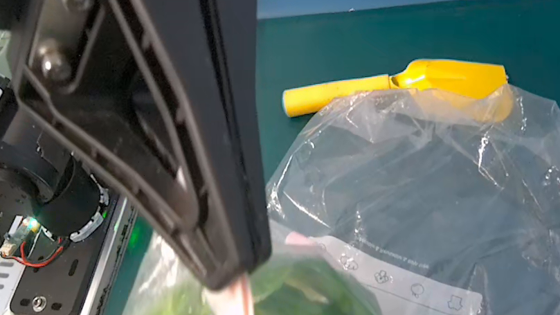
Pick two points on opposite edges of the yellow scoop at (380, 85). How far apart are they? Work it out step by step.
Real size ≈ 21.3 cm
Endpoints: (282, 95), (505, 74)
Apparent size = √((505 - 282)² + (95 - 74)²) = 224 px
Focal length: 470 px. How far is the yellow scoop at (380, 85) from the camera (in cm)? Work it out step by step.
Distance = focal length · real size / apparent size = 470 · 21.3 / 224 = 44.7 cm
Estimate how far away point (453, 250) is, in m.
0.367
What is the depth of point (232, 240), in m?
0.099
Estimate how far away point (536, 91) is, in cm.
43.1
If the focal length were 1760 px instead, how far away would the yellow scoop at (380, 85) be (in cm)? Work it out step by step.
Distance = focal length · real size / apparent size = 1760 · 21.3 / 224 = 167.4 cm
